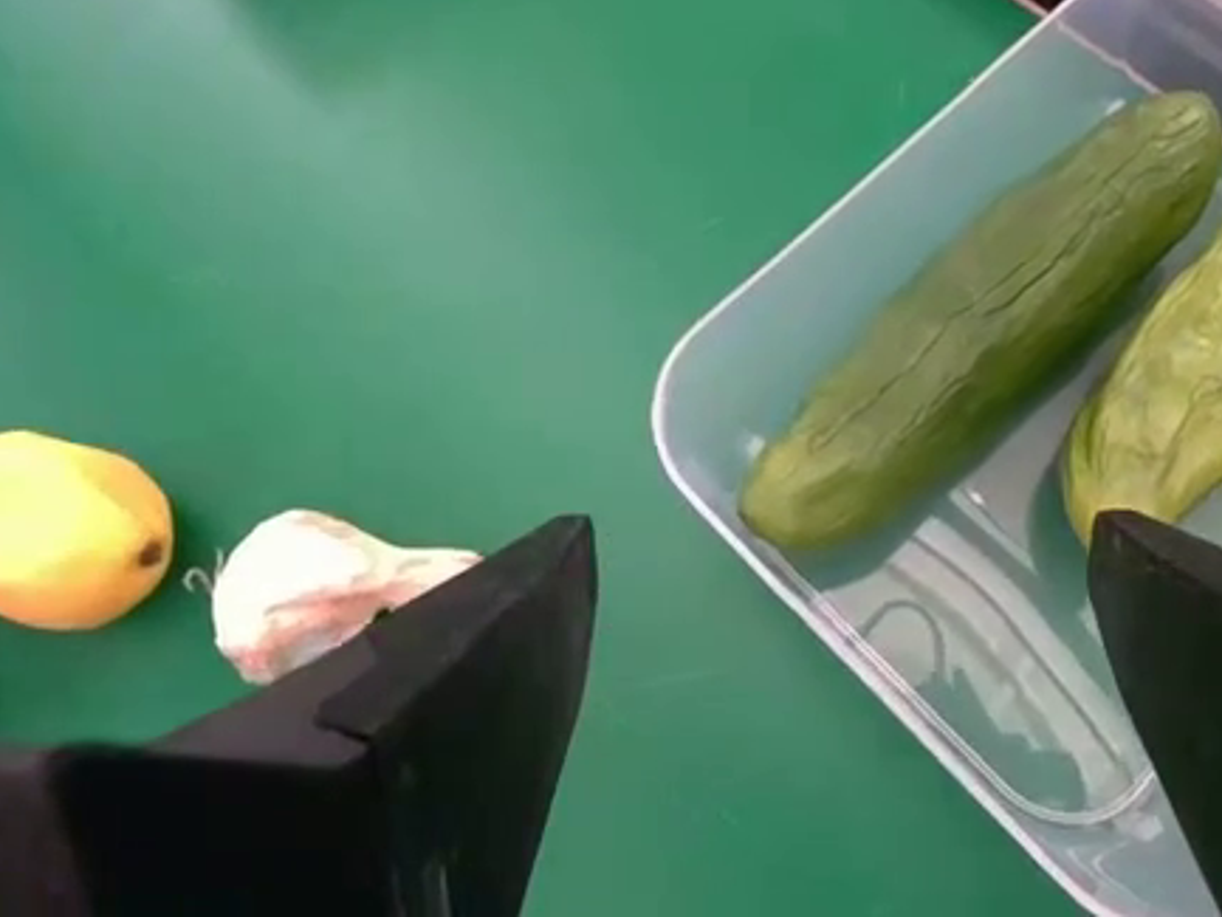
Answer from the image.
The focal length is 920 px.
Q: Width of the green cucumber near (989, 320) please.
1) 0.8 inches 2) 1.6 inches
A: 2)
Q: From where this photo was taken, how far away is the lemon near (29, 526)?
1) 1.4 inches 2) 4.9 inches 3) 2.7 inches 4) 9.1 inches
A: 4)
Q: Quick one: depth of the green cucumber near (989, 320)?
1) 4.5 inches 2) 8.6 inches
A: 2)
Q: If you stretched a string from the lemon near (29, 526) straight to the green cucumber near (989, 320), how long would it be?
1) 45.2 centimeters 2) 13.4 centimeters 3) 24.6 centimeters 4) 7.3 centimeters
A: 3)
